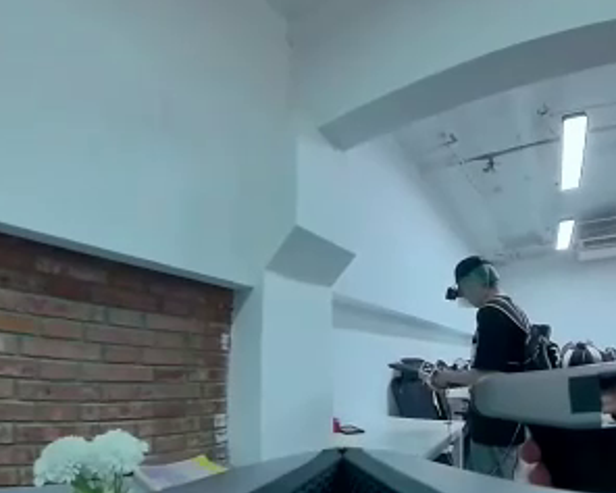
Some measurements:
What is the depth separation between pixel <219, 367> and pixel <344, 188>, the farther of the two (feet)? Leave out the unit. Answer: 1.0
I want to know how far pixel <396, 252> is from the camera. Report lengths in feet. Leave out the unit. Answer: 7.4
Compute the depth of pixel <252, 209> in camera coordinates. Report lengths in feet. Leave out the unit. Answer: 4.2
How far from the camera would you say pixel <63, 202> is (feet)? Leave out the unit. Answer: 2.5
